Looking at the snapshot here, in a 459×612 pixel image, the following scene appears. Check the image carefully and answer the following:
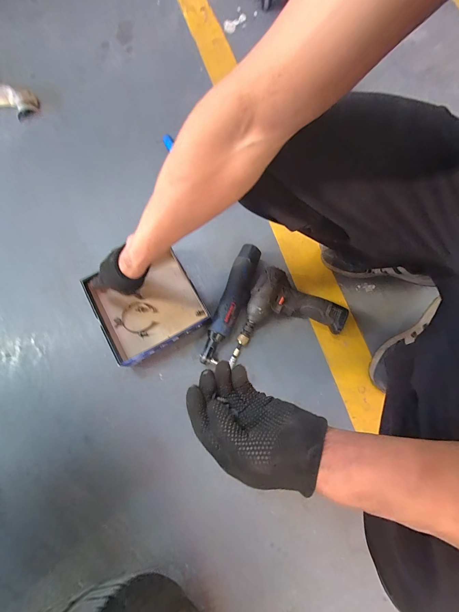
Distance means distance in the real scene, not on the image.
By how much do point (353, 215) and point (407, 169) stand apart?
76 mm

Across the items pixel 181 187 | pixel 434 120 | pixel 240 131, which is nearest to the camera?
pixel 240 131

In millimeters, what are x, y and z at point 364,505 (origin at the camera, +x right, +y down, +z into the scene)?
(110, 162, 208)

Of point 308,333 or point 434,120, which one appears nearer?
point 434,120

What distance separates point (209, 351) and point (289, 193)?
0.334 metres

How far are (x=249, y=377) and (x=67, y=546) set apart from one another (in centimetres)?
45.4

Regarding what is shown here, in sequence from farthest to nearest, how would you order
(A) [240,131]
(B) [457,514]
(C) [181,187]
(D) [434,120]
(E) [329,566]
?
(E) [329,566] > (D) [434,120] > (C) [181,187] > (A) [240,131] > (B) [457,514]

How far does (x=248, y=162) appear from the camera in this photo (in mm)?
275

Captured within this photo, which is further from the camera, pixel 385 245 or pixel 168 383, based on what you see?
pixel 168 383

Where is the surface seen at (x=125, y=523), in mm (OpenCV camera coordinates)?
(-198, 413, 486)

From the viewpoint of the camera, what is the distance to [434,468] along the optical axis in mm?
208

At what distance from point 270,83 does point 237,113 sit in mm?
43

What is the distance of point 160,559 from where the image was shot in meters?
0.472

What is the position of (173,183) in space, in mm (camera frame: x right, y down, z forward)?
(-66, -143, 299)

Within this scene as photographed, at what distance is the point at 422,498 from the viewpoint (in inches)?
7.78

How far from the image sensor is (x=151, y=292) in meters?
0.582

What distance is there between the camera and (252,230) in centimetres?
62.3

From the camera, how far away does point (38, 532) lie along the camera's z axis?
0.475 meters

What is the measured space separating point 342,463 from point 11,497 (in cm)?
61.8

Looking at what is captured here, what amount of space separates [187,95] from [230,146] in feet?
3.693

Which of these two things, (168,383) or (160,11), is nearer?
(168,383)

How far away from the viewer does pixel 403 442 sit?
228 mm

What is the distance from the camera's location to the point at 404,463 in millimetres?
213
